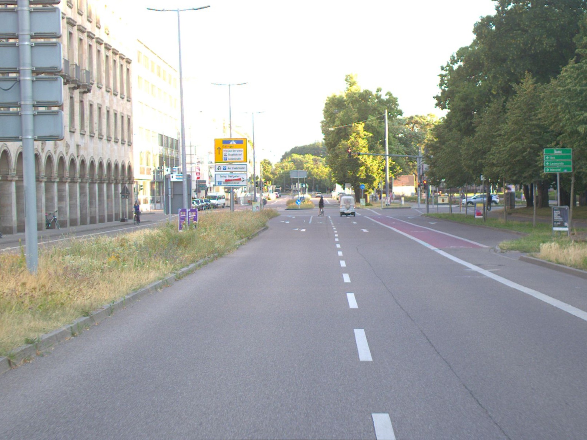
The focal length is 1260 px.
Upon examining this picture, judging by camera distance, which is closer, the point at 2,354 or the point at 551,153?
the point at 2,354

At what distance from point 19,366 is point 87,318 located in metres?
3.83

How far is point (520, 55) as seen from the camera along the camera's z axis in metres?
72.4

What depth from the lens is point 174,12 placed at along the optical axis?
4559cm

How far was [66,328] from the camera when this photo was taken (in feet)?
44.9

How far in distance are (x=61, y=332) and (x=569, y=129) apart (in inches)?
1635

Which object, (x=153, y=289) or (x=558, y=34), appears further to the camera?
(x=558, y=34)

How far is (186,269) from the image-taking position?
2468 centimetres

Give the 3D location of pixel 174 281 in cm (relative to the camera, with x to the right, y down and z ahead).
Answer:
(-210, 108, 2214)

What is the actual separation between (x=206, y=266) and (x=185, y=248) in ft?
1.95

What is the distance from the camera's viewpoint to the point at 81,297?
51.8 ft

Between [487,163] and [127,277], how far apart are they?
60989 mm

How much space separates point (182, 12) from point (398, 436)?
38645mm

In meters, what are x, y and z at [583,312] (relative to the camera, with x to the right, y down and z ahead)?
(4.17, 1.31, 18.05)

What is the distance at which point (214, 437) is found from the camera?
27.2 ft

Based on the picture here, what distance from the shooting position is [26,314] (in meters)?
15.0

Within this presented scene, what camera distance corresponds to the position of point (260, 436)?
27.4 ft

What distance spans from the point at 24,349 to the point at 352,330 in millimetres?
4760

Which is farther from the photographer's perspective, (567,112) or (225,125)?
(225,125)

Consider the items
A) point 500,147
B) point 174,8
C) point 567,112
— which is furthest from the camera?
point 500,147

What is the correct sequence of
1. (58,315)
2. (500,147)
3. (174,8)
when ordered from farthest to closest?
(500,147) > (174,8) > (58,315)

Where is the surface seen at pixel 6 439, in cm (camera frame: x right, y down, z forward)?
(-185, 141, 814)

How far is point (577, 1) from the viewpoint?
71.8 metres
